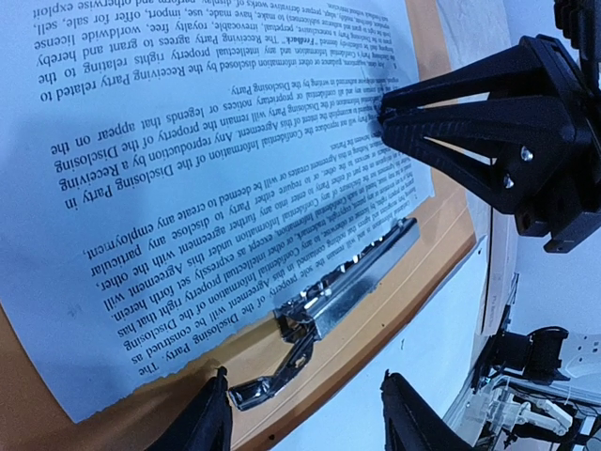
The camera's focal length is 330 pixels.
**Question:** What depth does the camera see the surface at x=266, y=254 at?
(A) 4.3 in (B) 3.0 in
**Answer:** (A)

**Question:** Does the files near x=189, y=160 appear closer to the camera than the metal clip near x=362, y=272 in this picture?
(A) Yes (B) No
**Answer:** (A)

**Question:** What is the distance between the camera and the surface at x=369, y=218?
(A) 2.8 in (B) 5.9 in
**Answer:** (B)

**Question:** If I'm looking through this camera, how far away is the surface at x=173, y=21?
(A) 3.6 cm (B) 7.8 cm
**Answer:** (B)

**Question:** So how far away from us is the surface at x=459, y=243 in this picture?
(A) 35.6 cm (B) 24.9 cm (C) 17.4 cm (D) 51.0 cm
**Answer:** (B)

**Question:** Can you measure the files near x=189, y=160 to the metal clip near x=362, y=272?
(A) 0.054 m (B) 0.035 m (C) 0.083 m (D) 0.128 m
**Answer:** (C)

